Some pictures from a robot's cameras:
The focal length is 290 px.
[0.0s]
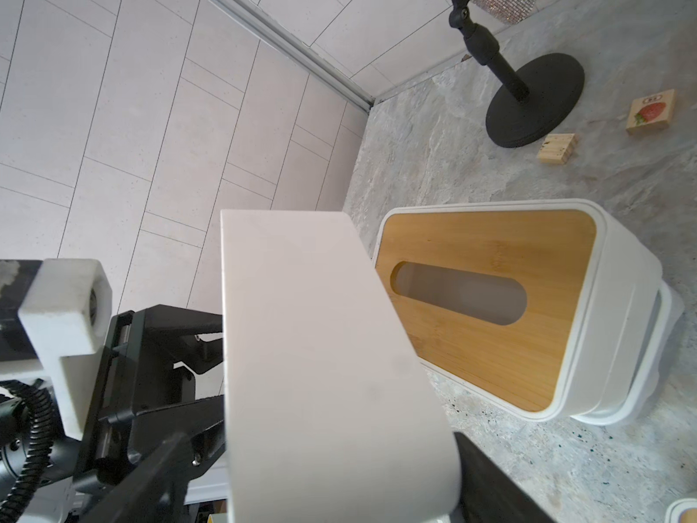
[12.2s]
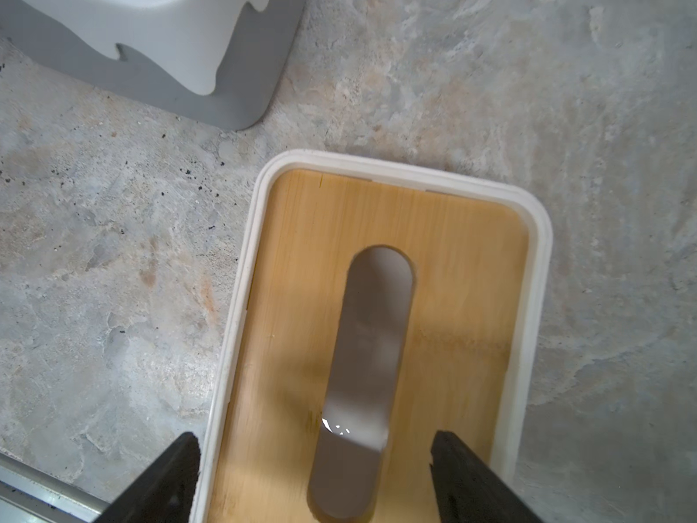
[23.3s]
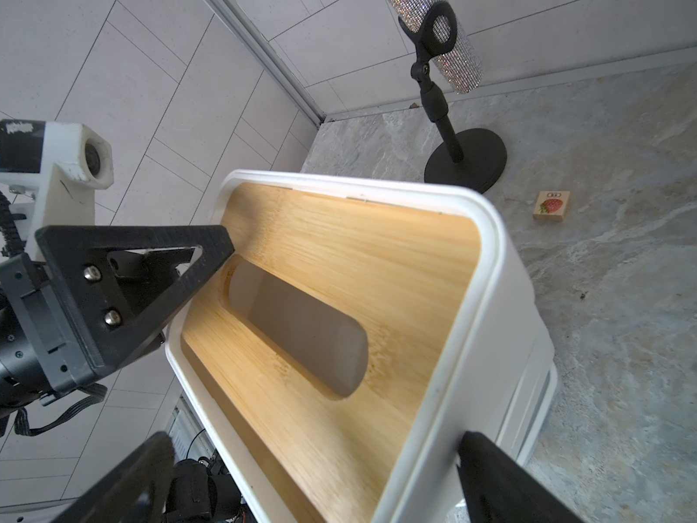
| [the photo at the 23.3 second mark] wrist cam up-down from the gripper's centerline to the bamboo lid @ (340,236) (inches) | up: 2 |
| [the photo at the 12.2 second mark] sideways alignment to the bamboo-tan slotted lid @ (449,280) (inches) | right: 2 |
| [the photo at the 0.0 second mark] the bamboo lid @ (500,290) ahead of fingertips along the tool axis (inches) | 5 |
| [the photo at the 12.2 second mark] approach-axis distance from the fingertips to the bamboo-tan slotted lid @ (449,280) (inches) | 2 |
